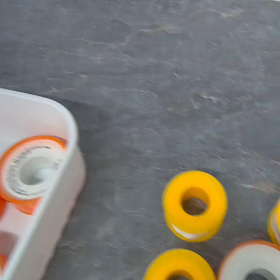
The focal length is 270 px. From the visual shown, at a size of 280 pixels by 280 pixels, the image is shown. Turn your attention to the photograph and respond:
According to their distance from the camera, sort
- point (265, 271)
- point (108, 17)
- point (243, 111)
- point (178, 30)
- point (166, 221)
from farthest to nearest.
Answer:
point (108, 17) > point (178, 30) > point (243, 111) > point (166, 221) > point (265, 271)

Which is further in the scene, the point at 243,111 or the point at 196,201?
the point at 243,111

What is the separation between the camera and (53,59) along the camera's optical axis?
0.411 meters

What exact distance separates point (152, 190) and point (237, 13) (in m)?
0.309

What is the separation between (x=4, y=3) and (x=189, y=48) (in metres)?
0.311

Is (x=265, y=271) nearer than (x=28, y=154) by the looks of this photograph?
Yes

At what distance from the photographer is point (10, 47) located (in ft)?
1.429

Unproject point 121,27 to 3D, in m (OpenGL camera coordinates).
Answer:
(-0.022, 0.155, -0.434)

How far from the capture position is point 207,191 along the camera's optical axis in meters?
0.240

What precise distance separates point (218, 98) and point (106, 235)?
200mm

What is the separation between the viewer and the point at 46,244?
231 millimetres

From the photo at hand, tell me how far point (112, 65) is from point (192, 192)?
0.701ft

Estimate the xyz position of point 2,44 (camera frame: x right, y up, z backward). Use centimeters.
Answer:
(-18.8, 12.3, -44.2)

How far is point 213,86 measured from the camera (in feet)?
1.130

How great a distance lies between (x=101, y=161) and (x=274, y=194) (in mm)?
186

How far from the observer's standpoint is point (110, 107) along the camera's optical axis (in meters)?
0.347

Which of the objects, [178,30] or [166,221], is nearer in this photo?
[166,221]

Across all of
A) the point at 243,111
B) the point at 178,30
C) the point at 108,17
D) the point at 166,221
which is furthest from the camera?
the point at 108,17

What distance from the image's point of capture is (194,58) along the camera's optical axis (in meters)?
0.378

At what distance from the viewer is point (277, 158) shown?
0.273 metres

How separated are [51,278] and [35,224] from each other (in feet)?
0.230

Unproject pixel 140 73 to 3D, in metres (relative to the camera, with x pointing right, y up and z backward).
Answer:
(0.005, 0.080, -0.374)

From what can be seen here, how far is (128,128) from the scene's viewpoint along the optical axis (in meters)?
0.326
